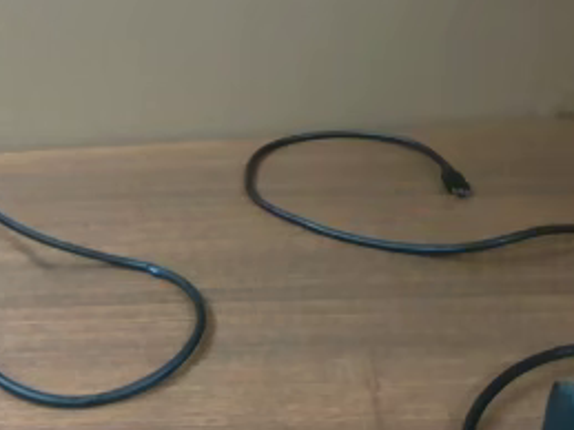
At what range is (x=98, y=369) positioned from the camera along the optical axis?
379mm

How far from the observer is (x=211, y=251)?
0.473 metres

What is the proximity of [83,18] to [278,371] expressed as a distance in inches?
13.69

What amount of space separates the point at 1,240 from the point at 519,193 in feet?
1.212

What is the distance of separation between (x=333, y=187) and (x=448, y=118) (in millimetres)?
160

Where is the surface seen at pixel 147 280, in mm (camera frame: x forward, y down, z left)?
(446, 40, 88)

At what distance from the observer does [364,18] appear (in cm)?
59.1

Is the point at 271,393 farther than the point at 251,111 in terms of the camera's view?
No

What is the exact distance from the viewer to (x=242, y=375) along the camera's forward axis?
374 millimetres

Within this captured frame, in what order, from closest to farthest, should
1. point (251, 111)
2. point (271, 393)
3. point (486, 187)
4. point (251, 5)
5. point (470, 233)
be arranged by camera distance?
point (271, 393)
point (470, 233)
point (486, 187)
point (251, 5)
point (251, 111)

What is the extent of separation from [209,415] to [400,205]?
0.230 meters

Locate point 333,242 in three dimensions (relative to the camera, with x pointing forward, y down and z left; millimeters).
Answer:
(481, 17, -29)

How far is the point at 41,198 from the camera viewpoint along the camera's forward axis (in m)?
0.540

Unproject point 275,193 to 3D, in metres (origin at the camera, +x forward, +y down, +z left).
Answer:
(0.540, -0.016, 0.010)

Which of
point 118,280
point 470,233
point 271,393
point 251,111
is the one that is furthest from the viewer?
point 251,111

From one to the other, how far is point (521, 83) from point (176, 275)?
1.190 ft

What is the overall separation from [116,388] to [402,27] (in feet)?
1.256

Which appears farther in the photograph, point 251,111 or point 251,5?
point 251,111

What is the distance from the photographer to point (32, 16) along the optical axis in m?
0.563

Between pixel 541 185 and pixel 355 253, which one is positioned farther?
pixel 541 185

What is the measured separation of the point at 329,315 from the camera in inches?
16.34

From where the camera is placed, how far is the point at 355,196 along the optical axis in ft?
1.754

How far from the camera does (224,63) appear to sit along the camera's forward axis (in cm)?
60.0
